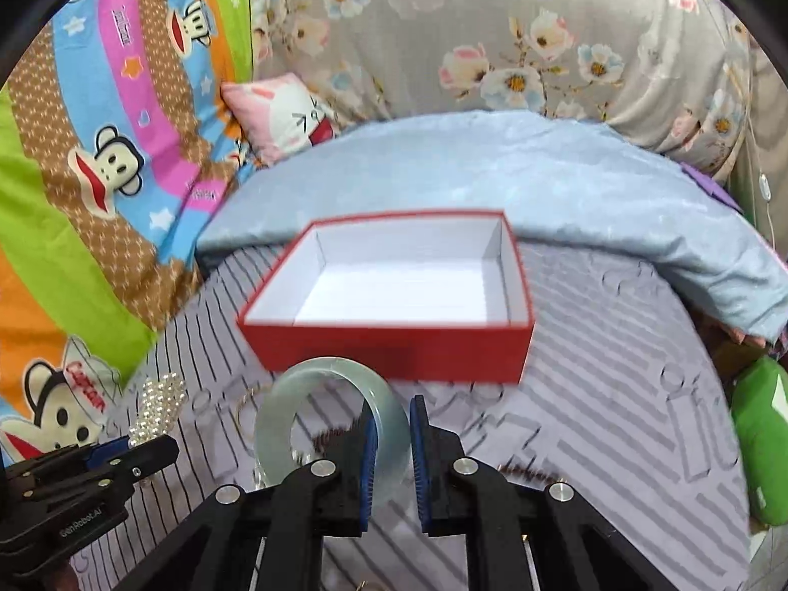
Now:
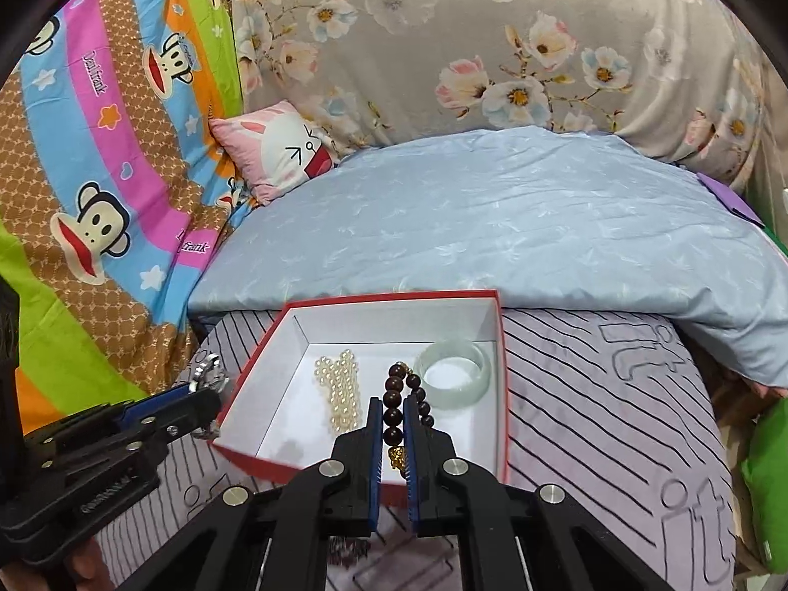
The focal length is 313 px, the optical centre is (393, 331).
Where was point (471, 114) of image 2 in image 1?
[469, 96]
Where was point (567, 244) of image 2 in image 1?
[559, 196]
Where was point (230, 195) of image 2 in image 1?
[237, 153]
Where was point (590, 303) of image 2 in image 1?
[580, 238]
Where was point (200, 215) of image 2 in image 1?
[208, 169]
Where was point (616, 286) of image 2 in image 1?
[603, 226]
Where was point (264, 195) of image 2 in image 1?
[269, 156]
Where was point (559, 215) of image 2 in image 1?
[551, 177]
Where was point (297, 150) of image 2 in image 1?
[302, 117]
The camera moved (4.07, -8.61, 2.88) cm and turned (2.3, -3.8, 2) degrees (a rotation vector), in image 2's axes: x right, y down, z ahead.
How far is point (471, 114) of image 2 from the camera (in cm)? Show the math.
Match in image 1: (469, 96)
Lens distortion: too large to triangulate
Depth: about 81.9 cm
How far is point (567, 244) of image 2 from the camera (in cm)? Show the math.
Match in image 1: (559, 196)
Lens distortion: too large to triangulate
Depth: about 36.3 cm
